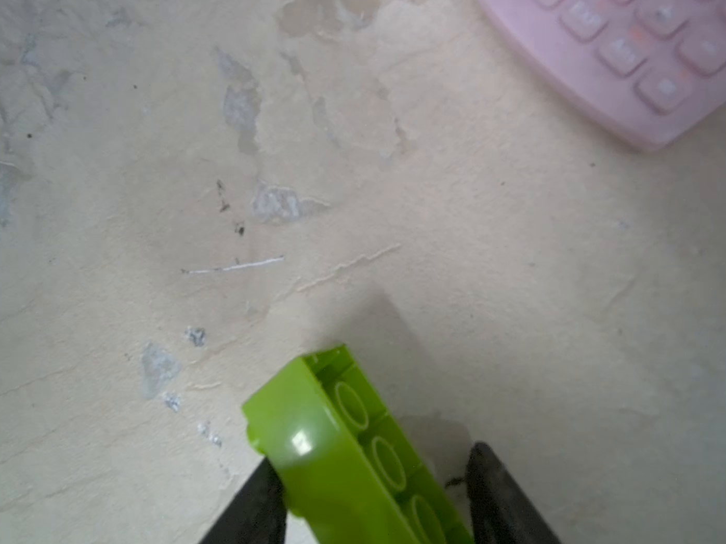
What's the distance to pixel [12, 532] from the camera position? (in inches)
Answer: Somewhere near 6in.
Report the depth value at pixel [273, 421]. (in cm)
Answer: I'd estimate 8cm.
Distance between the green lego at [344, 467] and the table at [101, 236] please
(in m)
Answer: The distance is about 0.13m.
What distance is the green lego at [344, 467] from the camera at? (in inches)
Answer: 3in from the camera.
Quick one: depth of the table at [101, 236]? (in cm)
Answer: Somewhere near 14cm.
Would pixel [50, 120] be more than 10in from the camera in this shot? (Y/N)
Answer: N
